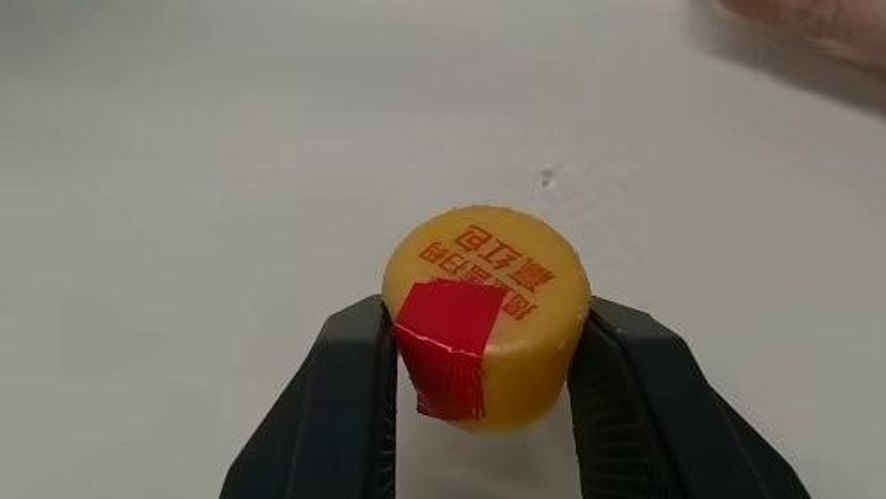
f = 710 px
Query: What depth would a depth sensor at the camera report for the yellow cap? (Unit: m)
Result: 0.08
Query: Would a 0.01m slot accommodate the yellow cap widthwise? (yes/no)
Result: No.
